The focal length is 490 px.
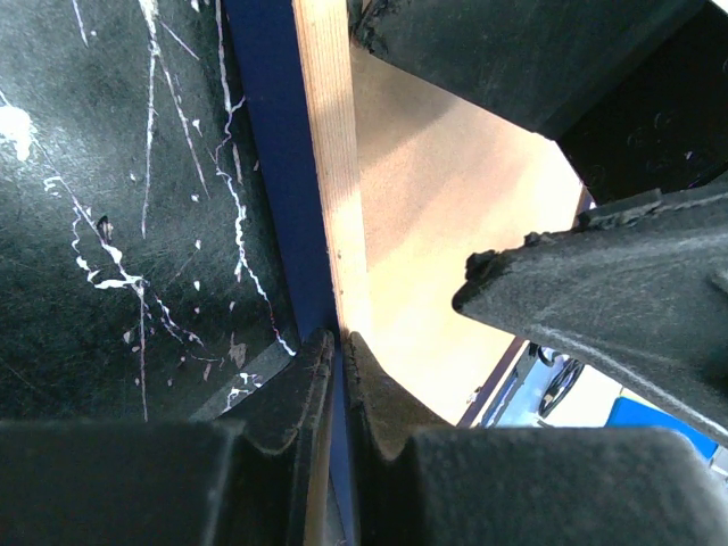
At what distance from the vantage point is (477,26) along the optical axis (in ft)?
0.380

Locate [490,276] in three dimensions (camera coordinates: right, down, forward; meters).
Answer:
(0.018, 0.001, 0.071)

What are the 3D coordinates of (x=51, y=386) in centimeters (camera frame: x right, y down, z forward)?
(-6.2, 2.2, 9.4)

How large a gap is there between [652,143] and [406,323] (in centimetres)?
11.6

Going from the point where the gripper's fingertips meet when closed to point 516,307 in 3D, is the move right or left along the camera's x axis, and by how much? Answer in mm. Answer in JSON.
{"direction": "right", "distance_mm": 31}

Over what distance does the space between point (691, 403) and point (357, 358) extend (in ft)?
0.215

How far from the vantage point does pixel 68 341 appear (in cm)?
9.3

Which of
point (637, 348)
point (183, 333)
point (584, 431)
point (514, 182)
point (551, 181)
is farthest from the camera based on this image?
point (551, 181)

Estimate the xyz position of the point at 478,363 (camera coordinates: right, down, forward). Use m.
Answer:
(0.080, 0.064, 0.348)

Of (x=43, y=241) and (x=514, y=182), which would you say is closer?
(x=43, y=241)

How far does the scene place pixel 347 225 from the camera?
0.413 feet

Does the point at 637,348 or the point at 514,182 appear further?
the point at 514,182

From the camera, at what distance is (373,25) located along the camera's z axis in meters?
0.110

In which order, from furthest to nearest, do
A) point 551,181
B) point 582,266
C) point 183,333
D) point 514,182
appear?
point 551,181 → point 514,182 → point 183,333 → point 582,266

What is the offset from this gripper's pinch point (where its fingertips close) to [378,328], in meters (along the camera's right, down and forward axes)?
(0.014, 0.003, 0.046)

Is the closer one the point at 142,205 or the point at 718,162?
the point at 142,205

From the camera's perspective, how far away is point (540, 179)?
28.8 cm

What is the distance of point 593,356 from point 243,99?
86 mm

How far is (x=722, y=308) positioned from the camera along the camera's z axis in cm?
7.6

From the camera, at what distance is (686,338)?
84mm

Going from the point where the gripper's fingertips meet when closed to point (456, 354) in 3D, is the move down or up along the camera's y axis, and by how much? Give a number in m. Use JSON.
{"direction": "down", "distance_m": 0.030}

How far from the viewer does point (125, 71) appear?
0.083 m

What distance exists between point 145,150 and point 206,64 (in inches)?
0.84

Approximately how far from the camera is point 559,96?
13.9 centimetres

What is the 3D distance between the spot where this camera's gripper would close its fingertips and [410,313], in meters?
0.072

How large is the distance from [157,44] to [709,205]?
9.0 centimetres

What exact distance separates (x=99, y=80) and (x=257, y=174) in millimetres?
43
